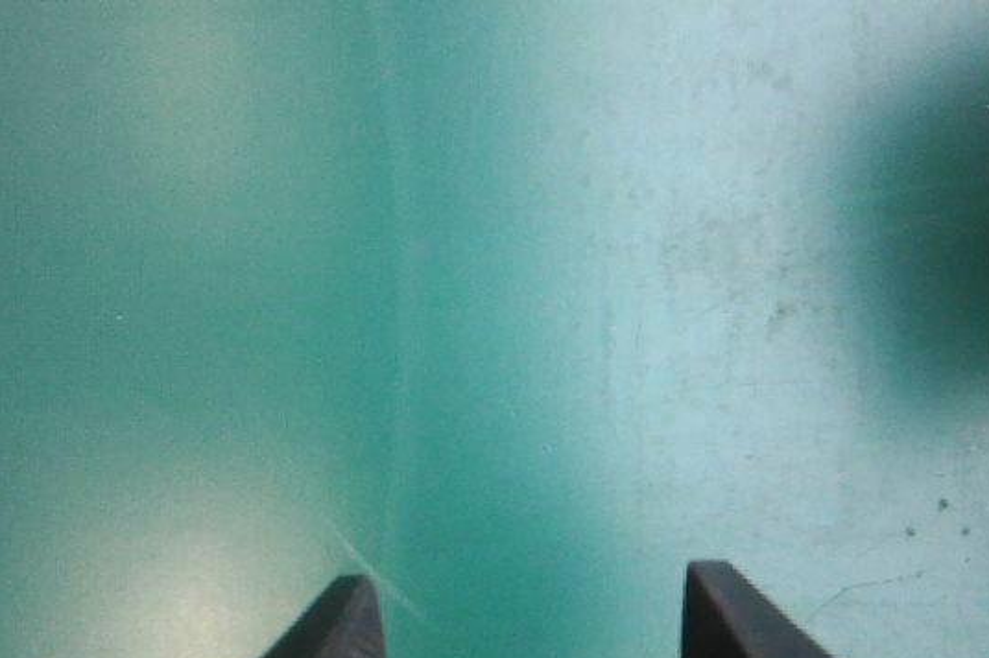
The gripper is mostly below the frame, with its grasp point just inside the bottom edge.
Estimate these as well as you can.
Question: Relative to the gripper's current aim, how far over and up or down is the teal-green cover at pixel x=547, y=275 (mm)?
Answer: 9 millimeters to the right, then 2 millimeters up

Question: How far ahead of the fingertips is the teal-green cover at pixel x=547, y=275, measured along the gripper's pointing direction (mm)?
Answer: 200 millimeters

